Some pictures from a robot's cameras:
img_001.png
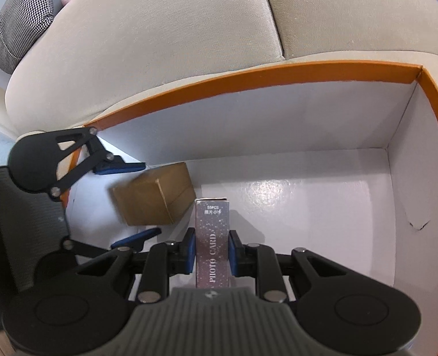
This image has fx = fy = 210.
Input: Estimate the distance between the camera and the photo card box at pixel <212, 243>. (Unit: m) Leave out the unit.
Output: 0.126
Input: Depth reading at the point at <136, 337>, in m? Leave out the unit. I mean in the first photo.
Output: 0.037
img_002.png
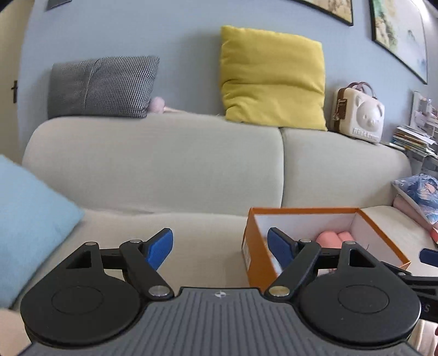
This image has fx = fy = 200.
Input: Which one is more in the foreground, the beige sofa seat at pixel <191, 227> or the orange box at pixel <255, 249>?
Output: orange box
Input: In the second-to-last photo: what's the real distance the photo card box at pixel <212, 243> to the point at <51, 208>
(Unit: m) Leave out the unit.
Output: 0.125
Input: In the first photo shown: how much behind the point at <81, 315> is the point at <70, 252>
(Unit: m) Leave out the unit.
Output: 0.088
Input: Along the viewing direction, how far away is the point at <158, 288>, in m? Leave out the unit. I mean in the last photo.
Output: 0.060
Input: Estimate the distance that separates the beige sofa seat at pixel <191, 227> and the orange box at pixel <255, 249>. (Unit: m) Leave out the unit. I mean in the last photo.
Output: 0.200
